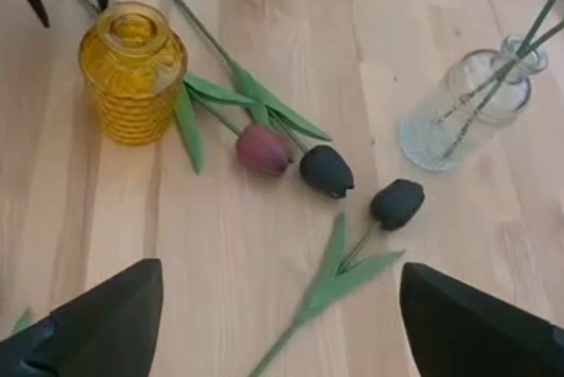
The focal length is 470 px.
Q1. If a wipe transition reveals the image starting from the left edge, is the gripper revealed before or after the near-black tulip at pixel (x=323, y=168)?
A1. Before.

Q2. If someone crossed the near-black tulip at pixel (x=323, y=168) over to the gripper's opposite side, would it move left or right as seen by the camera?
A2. Left.

